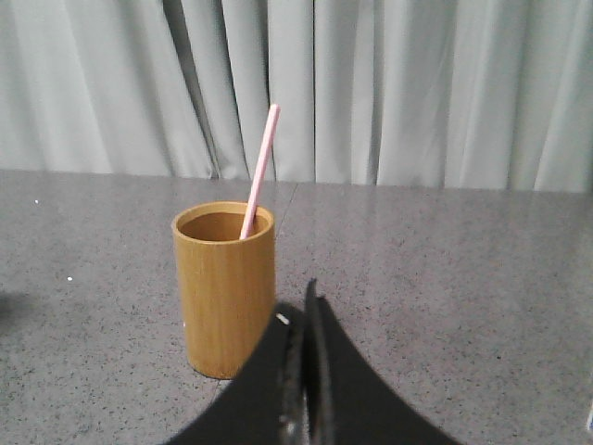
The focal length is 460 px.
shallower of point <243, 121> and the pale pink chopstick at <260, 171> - The pale pink chopstick at <260, 171>
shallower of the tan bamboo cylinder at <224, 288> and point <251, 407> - Point <251, 407>
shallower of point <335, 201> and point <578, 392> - Point <578, 392>
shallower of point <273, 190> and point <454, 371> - Point <454, 371>
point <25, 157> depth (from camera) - 88.0 cm
